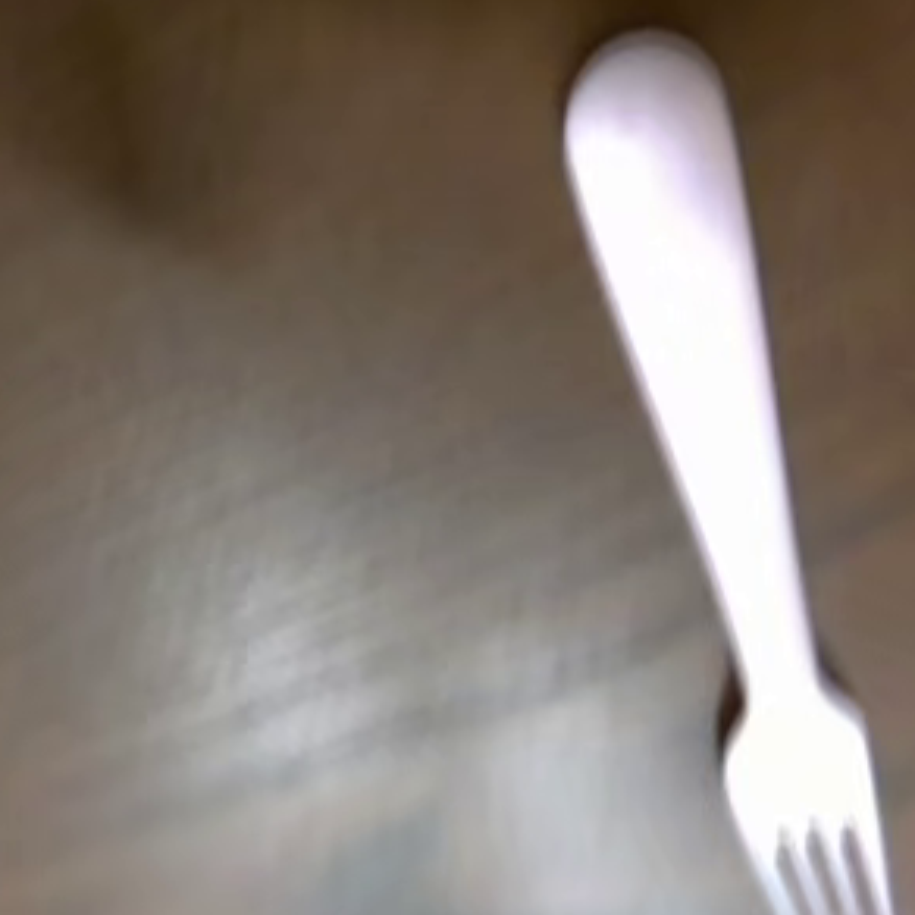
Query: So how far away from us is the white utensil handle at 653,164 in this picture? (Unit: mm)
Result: 141 mm.
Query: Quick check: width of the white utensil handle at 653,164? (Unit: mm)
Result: 20 mm.
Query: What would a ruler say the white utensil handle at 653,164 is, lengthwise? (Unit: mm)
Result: 107 mm.
